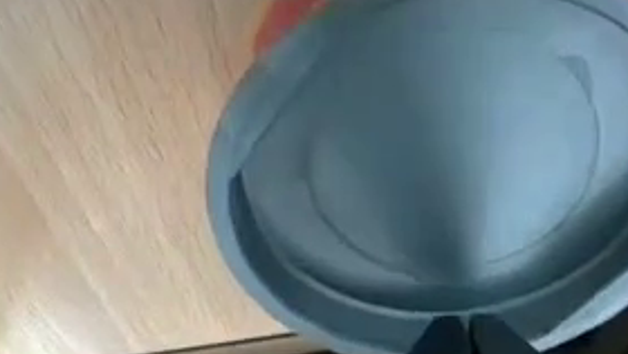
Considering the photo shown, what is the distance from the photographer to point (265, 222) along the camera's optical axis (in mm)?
122

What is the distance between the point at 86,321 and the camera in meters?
0.16

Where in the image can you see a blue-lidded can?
[463,166]

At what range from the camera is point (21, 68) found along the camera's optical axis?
0.12 meters

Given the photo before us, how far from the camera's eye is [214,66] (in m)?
0.12

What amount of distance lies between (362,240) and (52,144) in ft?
0.19

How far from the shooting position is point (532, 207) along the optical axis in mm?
116

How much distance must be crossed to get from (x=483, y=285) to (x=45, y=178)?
0.08m

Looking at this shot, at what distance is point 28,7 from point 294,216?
51 millimetres

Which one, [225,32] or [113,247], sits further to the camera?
[113,247]

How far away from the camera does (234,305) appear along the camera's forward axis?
15.3 cm

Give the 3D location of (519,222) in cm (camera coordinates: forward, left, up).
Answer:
(11.7, -3.4, -0.8)

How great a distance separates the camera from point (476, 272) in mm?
122

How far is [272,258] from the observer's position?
0.12m

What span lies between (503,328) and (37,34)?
8.4 centimetres

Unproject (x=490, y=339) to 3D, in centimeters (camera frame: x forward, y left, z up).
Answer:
(9.1, -2.3, -2.1)

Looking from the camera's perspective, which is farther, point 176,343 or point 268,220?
point 176,343
